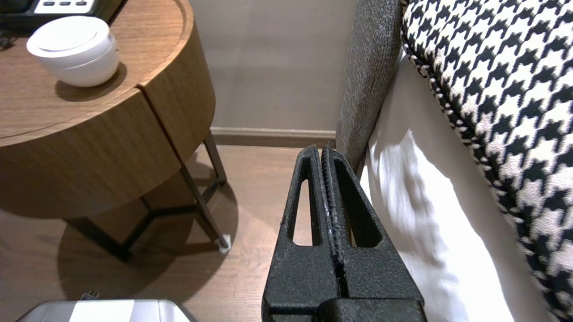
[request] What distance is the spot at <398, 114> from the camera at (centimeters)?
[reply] 39.5
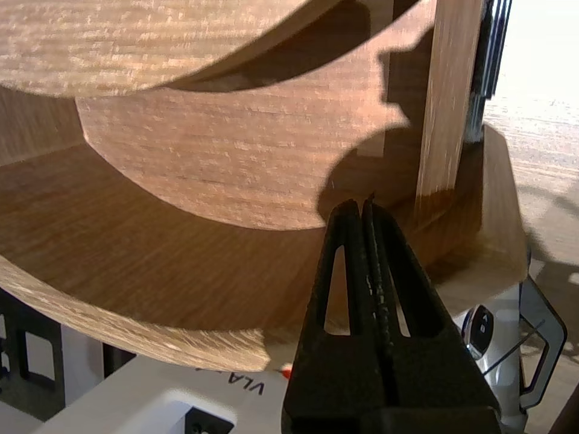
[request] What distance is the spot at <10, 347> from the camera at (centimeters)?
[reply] 44.6
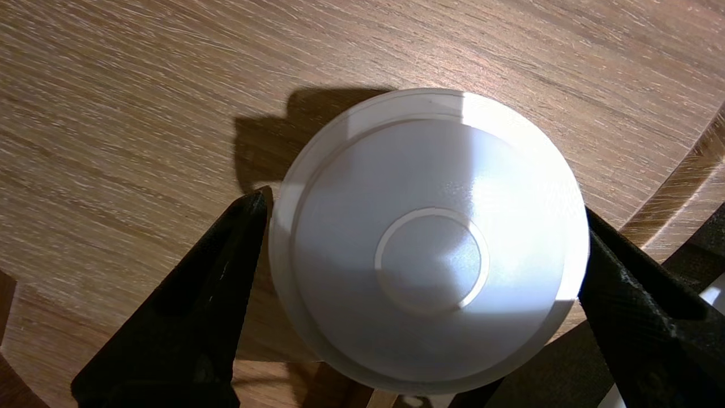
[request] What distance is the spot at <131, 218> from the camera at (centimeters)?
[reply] 14.9
